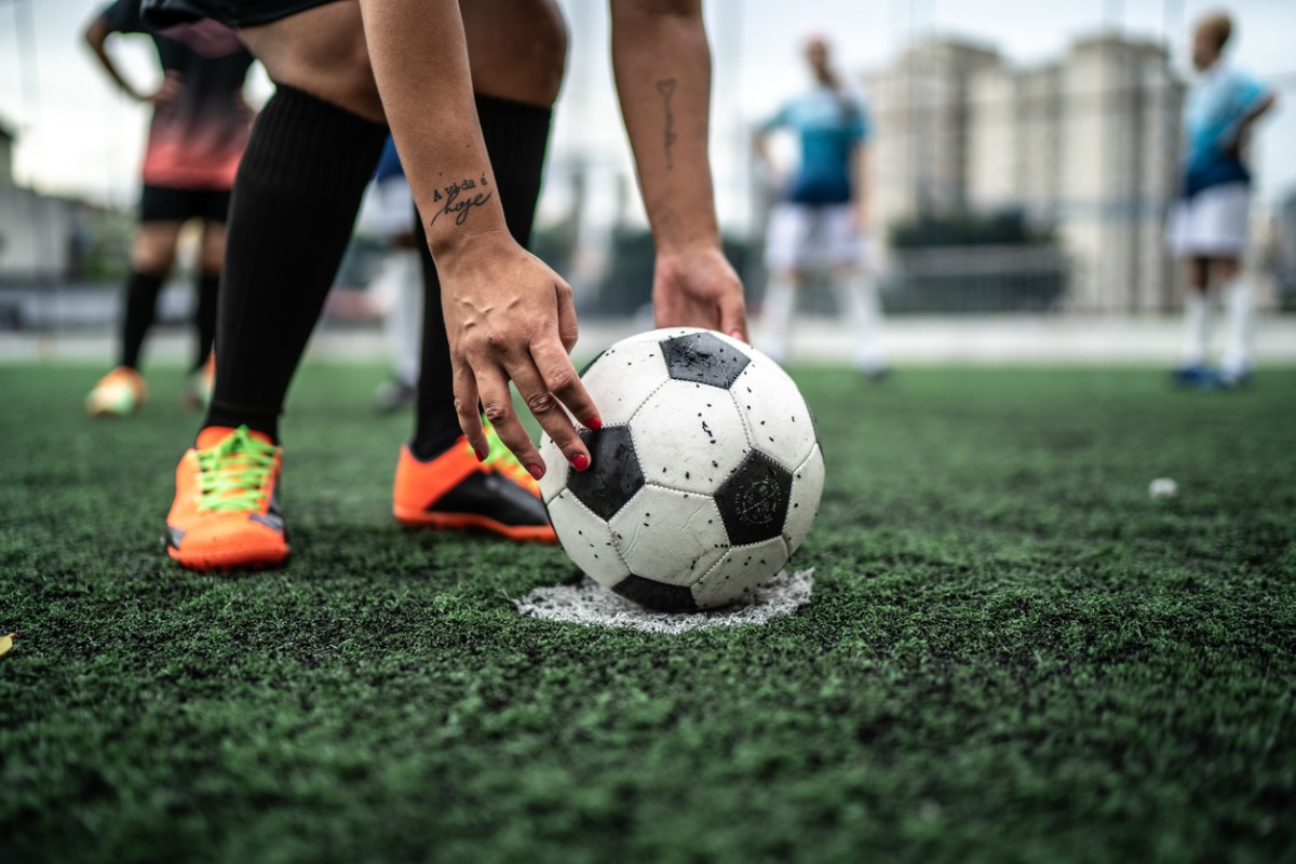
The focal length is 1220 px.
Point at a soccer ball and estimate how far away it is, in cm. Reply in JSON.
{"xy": [686, 470], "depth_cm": 92.3}
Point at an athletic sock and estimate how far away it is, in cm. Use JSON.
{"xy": [518, 202], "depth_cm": 118.0}
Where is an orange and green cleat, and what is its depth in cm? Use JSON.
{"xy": [471, 493], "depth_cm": 121.6}
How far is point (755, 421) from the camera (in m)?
0.946
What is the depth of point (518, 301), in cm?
86.3
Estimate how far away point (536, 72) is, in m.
1.162
